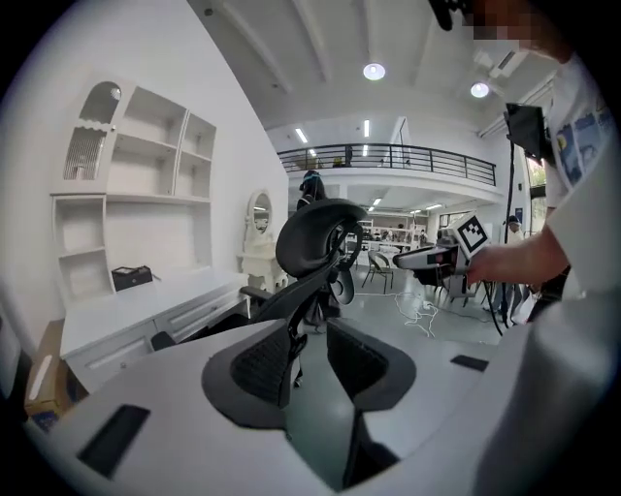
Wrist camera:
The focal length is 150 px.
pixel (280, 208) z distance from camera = 2.48 m
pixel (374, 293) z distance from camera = 2.32 m
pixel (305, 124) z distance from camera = 4.71 m
